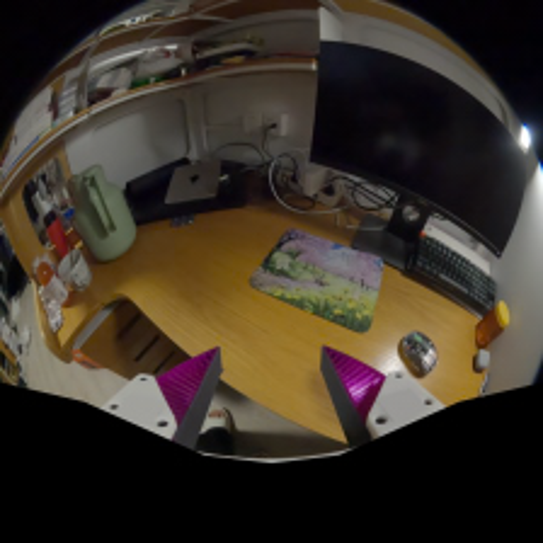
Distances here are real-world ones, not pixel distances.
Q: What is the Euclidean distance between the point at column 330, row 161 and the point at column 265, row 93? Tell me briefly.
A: About 18.0 inches.
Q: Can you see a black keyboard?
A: yes
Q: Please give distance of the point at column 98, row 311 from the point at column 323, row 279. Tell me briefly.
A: About 22.3 inches.
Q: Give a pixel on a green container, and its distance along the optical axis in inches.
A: column 103, row 209, 13.4 inches
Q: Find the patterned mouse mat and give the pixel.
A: column 321, row 275
